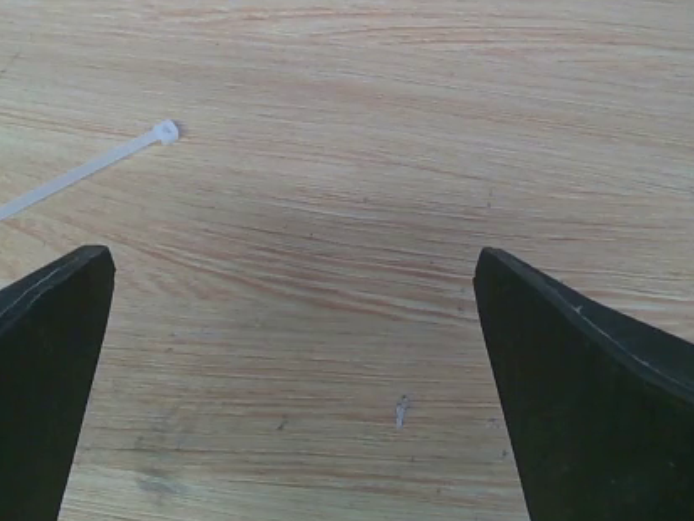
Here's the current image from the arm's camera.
Prompt: Determine whether the gripper is lined up with the white strip at pixel (x=165, y=133) to a tolerance of 4 cm. Answer yes or no.
Response: no

Prompt: What is the forward (approach-axis) distance from the jaw tips to the white strip at pixel (x=165, y=133)?
Response: 9.2 cm in the pointing direction.

